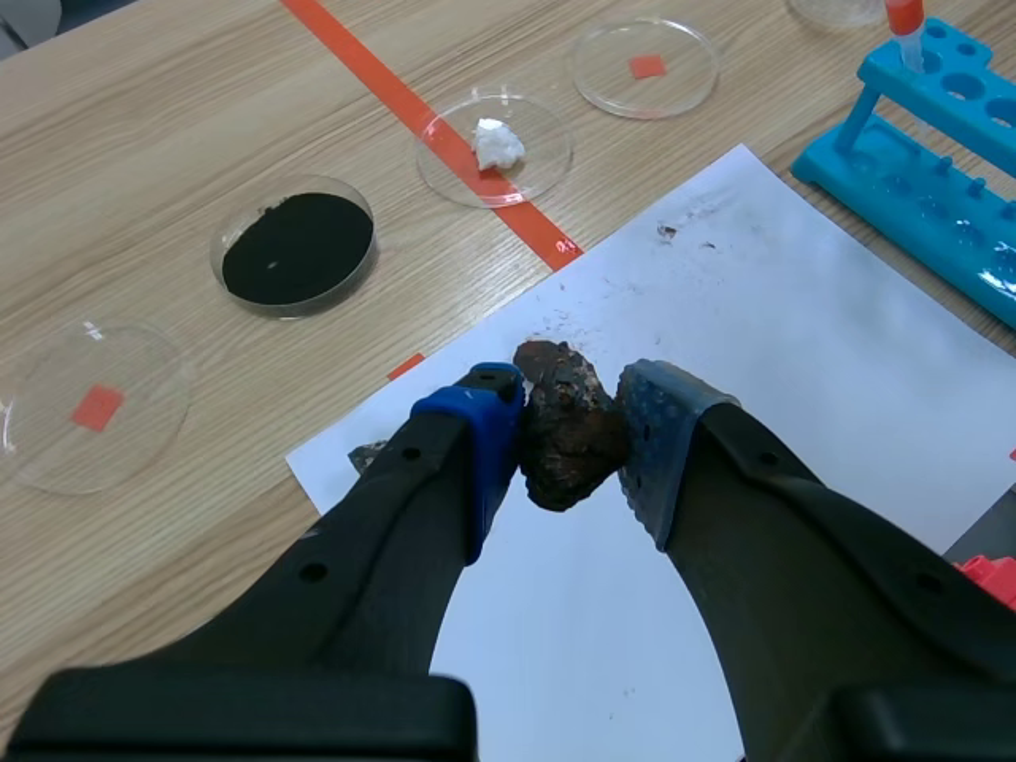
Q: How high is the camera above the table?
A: 10.4 inches
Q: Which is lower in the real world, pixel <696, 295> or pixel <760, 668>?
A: pixel <696, 295>
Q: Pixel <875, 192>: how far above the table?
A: 0.6 inches
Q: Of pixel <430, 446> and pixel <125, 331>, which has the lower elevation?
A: pixel <125, 331>
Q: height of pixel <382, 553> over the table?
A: 7.2 inches
